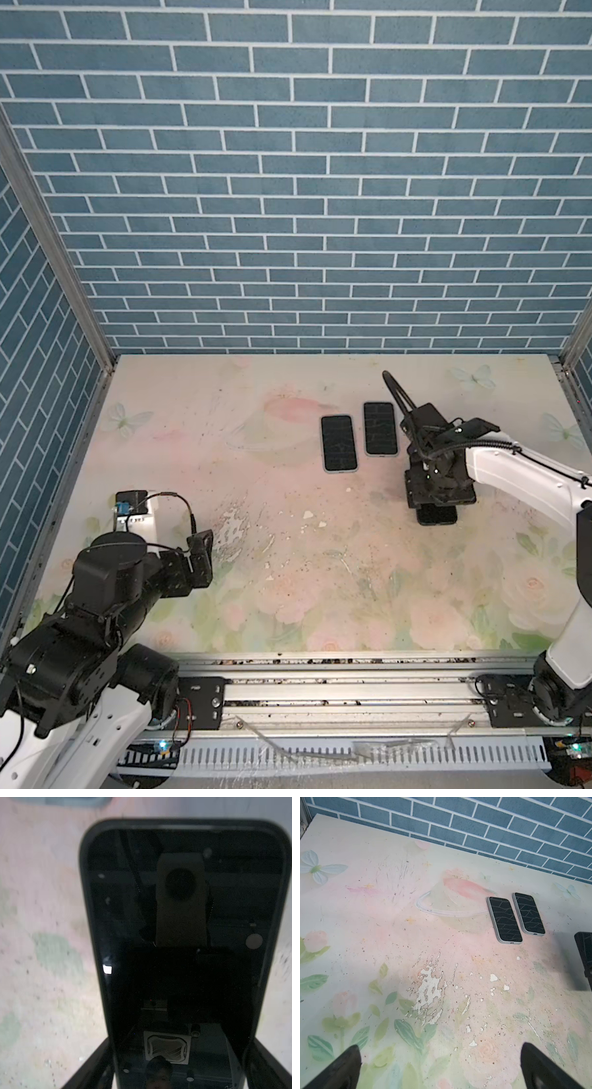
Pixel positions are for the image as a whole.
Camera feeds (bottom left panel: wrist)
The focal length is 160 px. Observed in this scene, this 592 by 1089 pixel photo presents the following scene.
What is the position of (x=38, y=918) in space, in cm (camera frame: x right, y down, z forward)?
(-8.2, -1.8, 15.0)

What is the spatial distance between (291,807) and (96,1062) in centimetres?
20.5

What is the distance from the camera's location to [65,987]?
159 mm

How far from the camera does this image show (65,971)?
0.157 meters

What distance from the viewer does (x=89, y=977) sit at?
156 mm

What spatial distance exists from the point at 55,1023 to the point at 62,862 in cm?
13.0

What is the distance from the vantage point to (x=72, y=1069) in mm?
175

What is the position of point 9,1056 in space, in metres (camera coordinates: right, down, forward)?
(-0.125, 0.099, 0.178)

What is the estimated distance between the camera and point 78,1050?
6.71 inches

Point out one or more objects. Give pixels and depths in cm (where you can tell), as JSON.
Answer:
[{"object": "flowered table", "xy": [15, 948], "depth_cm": 15.7}, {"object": "black phone", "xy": [182, 918]}]

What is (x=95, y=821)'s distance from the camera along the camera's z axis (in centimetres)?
13.2

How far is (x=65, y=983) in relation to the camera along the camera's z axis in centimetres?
15.9

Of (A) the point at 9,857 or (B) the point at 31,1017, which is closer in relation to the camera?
(A) the point at 9,857

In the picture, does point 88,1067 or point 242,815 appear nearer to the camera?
point 88,1067

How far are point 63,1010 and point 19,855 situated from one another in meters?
0.120

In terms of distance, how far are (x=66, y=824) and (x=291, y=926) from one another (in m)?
0.197

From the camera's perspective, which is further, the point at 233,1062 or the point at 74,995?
the point at 74,995

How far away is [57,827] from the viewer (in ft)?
0.446
